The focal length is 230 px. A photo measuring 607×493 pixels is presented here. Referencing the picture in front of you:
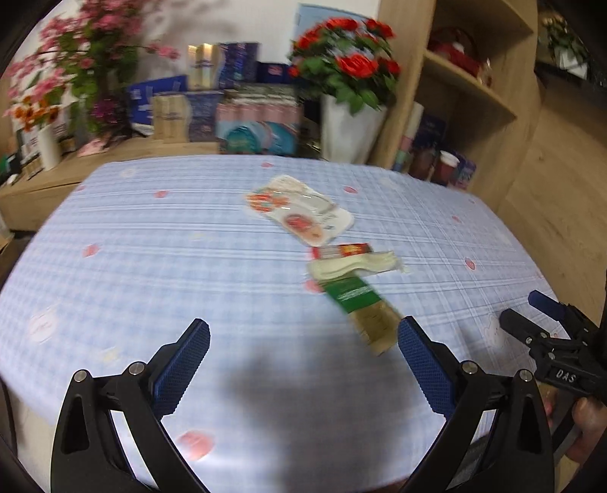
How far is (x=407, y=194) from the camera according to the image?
0.48m

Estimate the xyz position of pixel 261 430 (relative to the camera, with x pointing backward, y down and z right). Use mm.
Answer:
(-144, 142, -32)

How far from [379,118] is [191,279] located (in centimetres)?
54.8

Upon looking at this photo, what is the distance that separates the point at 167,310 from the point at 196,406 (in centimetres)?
10.2

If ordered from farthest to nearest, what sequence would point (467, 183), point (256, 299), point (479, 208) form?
1. point (467, 183)
2. point (479, 208)
3. point (256, 299)

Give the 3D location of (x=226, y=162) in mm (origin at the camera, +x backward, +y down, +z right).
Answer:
(-464, -196, -165)

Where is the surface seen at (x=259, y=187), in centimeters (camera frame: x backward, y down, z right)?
(-39.8, -11.5, -7.5)

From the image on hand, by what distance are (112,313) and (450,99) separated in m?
1.17

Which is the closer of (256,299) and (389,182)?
(256,299)

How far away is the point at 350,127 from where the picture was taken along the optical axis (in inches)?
19.70

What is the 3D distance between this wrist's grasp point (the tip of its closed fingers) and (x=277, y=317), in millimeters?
103

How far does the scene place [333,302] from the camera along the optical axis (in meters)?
0.25

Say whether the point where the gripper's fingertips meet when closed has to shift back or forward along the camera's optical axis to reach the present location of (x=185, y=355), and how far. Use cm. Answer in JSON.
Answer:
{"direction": "back", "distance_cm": 5.0}

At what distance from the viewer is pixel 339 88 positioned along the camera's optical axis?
0.40 m

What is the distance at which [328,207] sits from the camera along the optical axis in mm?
367

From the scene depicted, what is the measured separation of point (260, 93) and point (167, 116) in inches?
11.90

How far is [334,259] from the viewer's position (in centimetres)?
28.1

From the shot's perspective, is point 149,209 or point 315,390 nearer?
point 315,390

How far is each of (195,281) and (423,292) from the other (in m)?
0.28

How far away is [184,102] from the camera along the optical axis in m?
0.53

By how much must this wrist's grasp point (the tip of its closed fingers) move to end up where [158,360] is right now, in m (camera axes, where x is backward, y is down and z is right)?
(0.062, 0.006, -0.053)

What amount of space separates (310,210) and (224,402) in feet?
0.93

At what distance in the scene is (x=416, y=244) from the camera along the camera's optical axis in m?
0.35

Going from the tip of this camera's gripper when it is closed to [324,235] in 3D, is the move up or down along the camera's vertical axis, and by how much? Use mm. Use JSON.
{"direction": "up", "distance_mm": 58}

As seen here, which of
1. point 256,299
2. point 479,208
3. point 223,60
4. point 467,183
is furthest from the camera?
point 467,183

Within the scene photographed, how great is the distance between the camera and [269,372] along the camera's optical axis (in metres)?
0.18

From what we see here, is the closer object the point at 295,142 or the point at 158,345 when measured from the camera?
the point at 158,345
